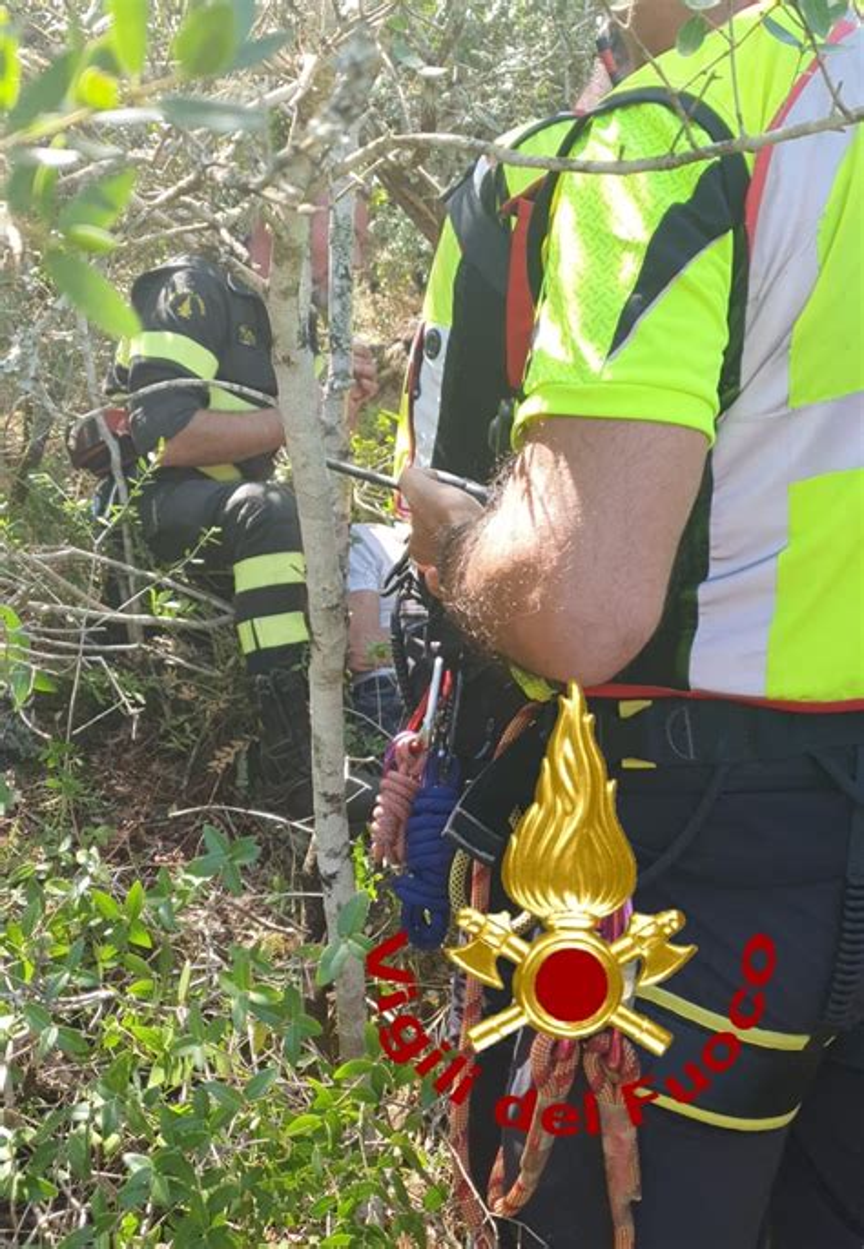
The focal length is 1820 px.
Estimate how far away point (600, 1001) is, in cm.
143.2
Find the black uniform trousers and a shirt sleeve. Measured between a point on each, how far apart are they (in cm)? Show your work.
Black uniform trousers: at (237, 555), depth ≈ 279.4 cm
Shirt sleeve: at (635, 283), depth ≈ 134.5 cm
Difference across the image ≈ 47.1 cm
Depth difference = 279.4 − 134.5 = 144.9 cm
Straight-line distance = √(difference across the image² + depth difference²) = √(47.1² + 144.9²) = 152.4 cm
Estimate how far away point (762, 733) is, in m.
1.500
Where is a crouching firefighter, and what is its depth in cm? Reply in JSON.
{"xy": [225, 485], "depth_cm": 286.9}
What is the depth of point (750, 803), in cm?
150.2
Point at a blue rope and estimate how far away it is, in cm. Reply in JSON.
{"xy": [429, 856], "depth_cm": 165.3}
